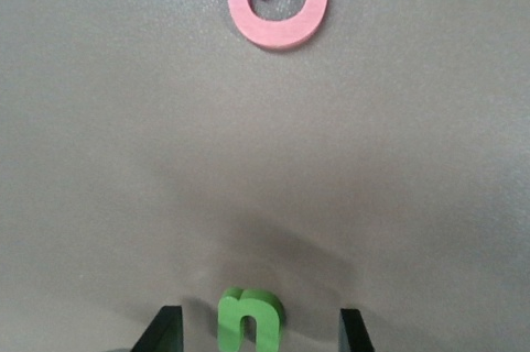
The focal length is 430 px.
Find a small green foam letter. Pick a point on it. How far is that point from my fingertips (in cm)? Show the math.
Where the fingertips would meet: at (259, 340), depth ≈ 16.4 cm
Small green foam letter: at (240, 304), depth ≈ 15.6 cm
Forward = object depth − fingertip depth = 15.6 − 16.4 = -0.8 cm
Right of the fingertips ≈ -0.6 cm
Down from the fingertips ≈ -1.7 cm
Distance = √(forward² + right² + down²) = √((-0.8)² + (-0.6)² + (-1.7)²) = 2.0 cm
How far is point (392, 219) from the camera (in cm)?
15.2
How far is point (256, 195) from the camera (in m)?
0.155
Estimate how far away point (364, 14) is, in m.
0.139
